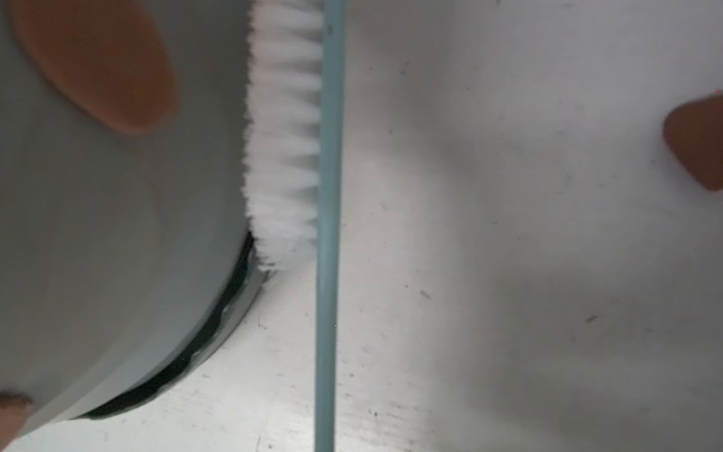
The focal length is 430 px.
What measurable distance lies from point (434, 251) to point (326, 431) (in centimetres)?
7.1

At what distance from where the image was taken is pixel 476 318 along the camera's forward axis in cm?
13.2

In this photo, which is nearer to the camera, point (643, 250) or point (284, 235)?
point (284, 235)

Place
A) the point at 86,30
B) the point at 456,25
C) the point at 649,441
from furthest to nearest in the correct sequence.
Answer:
1. the point at 456,25
2. the point at 649,441
3. the point at 86,30

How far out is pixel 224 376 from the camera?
15.7 cm

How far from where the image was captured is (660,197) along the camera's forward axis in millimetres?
121

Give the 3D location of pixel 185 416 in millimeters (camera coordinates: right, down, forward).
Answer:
(-72, 73, 162)

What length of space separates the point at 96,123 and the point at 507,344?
0.375 feet

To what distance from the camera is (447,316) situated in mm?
134

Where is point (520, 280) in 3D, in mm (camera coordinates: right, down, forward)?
(44, 15, 129)

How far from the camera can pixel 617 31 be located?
0.126 m

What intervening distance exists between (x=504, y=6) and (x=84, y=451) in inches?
9.20

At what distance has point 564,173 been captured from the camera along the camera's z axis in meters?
0.127

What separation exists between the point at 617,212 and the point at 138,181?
116 millimetres

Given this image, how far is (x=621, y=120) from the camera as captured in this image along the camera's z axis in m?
0.124

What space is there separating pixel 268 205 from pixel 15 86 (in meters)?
0.042

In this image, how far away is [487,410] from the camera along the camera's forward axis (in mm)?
129

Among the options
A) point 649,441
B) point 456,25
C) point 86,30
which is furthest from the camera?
point 456,25

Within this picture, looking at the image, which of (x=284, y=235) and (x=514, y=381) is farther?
(x=514, y=381)

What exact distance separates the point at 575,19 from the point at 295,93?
86 mm

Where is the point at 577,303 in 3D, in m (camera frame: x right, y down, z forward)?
(0.058, 0.020, 0.124)

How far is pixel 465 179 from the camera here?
0.443 feet

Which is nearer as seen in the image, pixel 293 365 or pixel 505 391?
pixel 505 391
